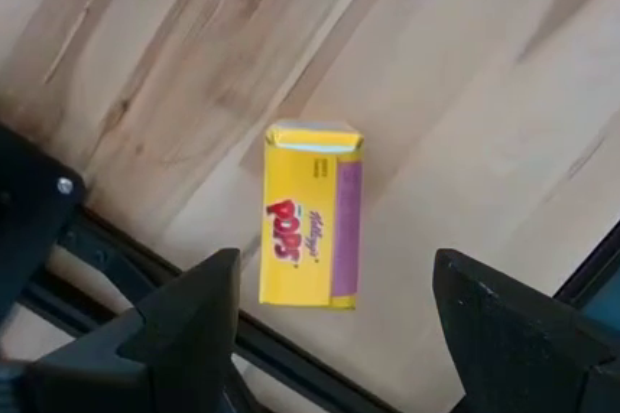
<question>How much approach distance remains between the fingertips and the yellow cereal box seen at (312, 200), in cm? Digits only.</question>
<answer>7.1</answer>
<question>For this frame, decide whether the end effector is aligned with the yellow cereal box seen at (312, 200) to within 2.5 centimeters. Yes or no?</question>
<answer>yes</answer>
